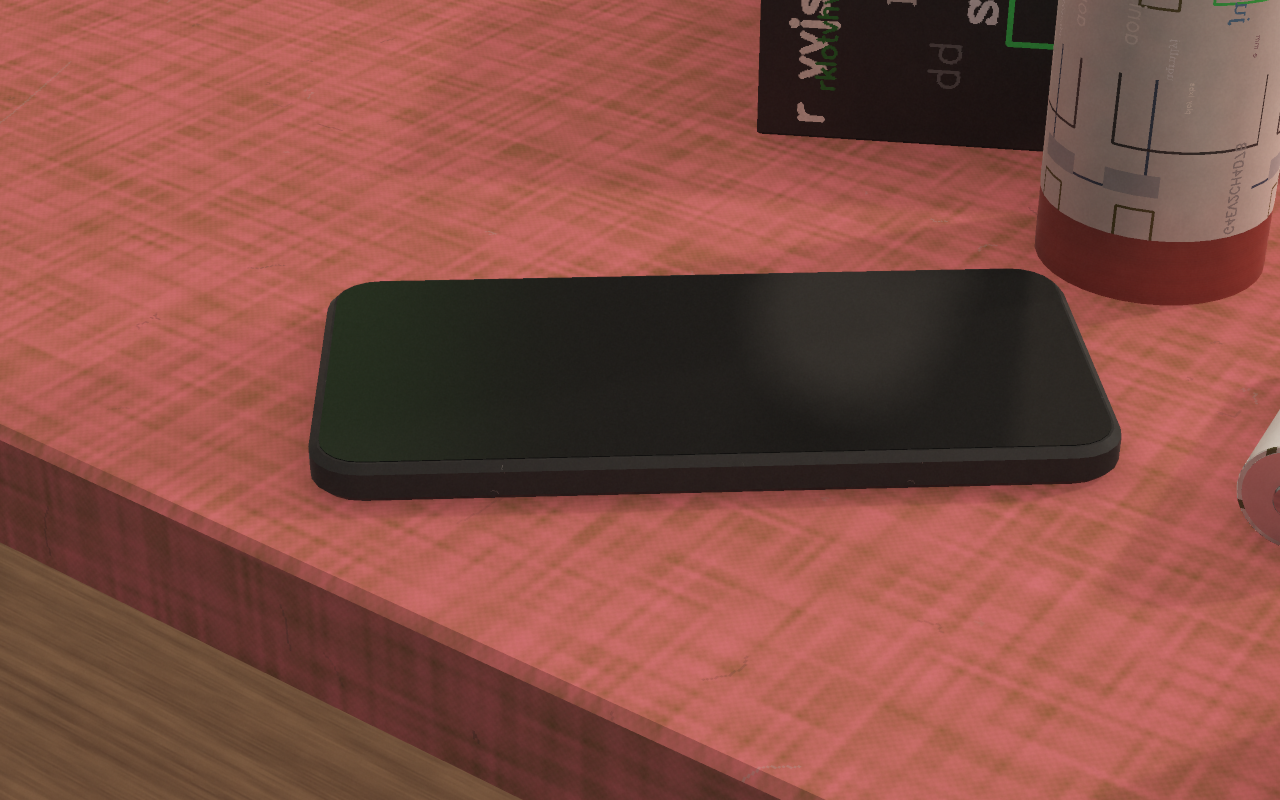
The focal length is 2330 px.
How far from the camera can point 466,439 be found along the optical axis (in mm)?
430

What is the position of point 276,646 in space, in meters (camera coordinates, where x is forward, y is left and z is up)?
(0.423, 0.066, -0.045)

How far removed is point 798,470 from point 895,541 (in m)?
0.02

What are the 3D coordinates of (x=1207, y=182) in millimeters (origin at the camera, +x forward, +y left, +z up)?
(476, -116, 44)

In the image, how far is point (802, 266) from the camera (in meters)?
0.51

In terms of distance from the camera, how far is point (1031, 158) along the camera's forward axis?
553 millimetres

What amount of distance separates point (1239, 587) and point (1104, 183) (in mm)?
110

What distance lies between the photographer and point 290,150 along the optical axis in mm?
556

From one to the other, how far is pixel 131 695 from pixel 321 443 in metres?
1.38

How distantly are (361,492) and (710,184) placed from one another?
150 mm

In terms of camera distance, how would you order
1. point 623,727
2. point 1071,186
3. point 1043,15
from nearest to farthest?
point 623,727, point 1071,186, point 1043,15

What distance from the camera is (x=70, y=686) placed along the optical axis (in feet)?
5.77

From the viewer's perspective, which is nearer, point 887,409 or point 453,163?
point 887,409

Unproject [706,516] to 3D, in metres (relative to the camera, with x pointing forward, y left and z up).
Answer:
(0.423, -0.012, -0.021)

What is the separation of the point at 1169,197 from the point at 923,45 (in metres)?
0.09

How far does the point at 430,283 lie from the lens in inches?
18.95

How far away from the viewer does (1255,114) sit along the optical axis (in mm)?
472

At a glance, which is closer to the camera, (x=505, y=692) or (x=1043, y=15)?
(x=505, y=692)

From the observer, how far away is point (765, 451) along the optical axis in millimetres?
426

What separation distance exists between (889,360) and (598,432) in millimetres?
62

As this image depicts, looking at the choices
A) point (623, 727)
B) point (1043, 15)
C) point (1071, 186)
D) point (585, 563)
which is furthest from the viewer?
point (1043, 15)

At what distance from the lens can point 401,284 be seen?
1.578ft

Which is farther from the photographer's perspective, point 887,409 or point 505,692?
point 887,409
